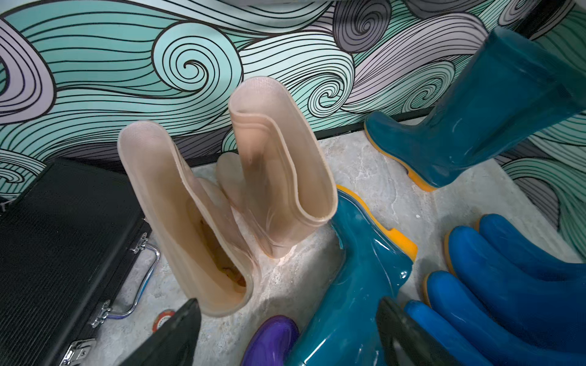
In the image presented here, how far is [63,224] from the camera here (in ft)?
1.097

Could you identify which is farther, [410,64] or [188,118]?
[410,64]

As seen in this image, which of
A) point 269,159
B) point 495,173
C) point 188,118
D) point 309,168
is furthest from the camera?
point 495,173

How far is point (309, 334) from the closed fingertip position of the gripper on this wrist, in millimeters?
244

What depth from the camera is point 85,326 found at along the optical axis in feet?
0.964

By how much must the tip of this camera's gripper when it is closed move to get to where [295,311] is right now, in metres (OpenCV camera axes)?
(0.011, 0.156, 0.268)

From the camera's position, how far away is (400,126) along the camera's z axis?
1.662 ft

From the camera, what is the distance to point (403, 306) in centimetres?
38.7

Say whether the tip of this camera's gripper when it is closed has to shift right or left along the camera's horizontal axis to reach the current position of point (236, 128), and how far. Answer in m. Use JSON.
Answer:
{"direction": "left", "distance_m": 0.052}

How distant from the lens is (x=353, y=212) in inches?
14.48

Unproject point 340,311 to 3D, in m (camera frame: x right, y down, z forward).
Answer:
(0.076, 0.174, 0.306)

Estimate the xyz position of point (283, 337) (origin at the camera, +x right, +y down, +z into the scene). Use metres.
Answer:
(-0.009, 0.209, 0.305)

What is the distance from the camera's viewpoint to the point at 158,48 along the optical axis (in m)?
0.308

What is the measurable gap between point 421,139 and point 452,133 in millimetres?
67

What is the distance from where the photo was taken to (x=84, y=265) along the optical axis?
31.0 cm

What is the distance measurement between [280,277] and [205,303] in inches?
9.57

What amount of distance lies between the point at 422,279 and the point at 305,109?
0.430 metres

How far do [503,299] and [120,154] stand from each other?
56.2 cm

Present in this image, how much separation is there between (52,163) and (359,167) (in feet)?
2.069

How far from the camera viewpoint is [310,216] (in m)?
0.181

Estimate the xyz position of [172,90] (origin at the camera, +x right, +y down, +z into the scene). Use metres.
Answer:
(-0.207, -0.160, 0.365)

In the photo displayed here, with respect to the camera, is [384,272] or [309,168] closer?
[309,168]

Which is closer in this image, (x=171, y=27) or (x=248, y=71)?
(x=171, y=27)

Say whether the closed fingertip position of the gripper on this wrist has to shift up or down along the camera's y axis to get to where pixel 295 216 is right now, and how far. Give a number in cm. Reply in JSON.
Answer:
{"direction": "up", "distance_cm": 2.5}

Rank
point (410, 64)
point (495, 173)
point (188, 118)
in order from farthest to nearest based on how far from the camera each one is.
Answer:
point (495, 173), point (410, 64), point (188, 118)

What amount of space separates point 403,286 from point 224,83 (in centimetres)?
50.4

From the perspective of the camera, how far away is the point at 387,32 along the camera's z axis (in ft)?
1.342
